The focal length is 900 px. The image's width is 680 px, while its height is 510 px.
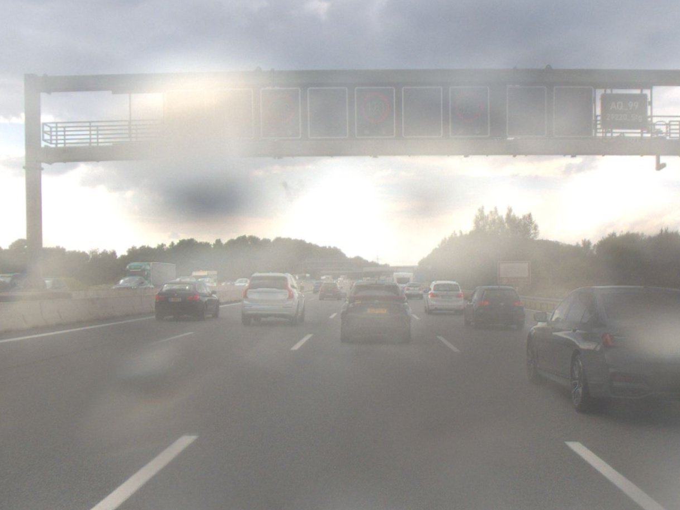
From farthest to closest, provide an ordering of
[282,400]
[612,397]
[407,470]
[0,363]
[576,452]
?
1. [0,363]
2. [282,400]
3. [612,397]
4. [576,452]
5. [407,470]

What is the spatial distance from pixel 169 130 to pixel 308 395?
74.7 feet

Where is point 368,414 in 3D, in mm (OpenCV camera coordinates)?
(339, 1815, 10717)

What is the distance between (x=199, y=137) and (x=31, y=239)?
7195mm

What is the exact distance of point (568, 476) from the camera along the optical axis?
24.0 ft

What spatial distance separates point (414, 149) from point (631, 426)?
82.0ft

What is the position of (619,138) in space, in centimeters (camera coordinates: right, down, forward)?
(1050, -416, 3349)

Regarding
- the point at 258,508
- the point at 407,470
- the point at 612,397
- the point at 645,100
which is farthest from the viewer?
the point at 645,100

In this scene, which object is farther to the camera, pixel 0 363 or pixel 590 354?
pixel 0 363

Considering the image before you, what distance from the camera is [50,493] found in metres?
6.70

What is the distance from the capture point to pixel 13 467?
25.1 feet

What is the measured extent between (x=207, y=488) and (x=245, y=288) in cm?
2270

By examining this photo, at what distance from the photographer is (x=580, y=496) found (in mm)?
6643

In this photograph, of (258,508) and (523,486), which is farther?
(523,486)

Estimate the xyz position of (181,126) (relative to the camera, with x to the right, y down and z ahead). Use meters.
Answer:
(-5.84, -4.51, 33.80)

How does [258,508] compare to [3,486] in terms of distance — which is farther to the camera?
[3,486]

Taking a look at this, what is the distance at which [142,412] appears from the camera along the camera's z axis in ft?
35.2

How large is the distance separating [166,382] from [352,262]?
8.25 meters

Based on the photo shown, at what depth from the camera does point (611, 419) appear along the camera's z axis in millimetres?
9142

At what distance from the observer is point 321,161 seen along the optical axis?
111 feet

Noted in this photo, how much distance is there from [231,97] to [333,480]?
1092 inches

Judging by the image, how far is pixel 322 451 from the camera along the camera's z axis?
8406 millimetres

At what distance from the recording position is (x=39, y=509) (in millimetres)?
6228
